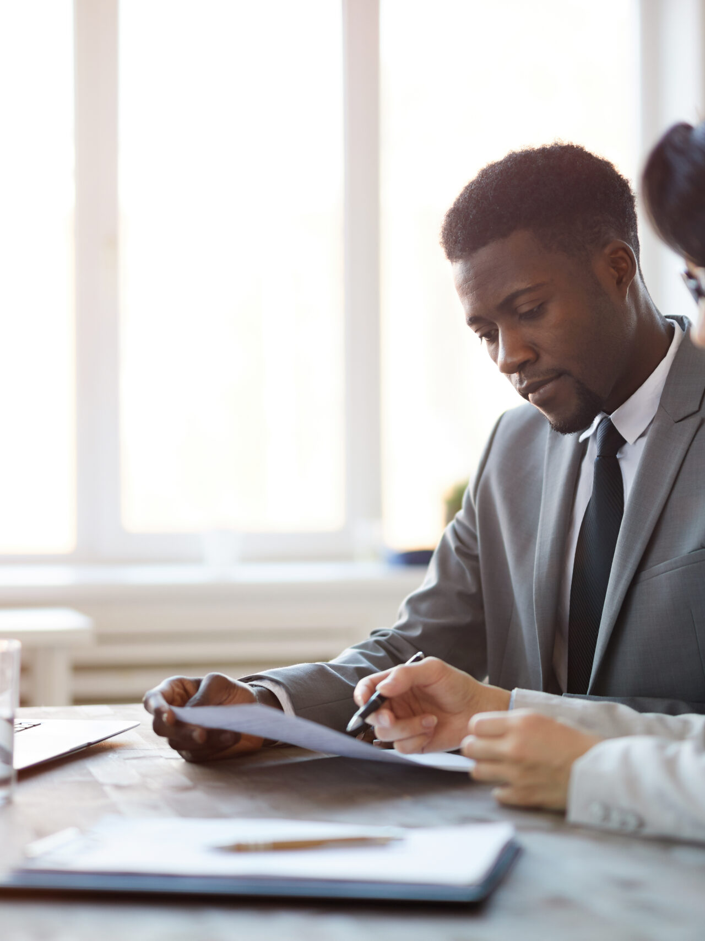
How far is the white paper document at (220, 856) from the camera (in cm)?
78.5
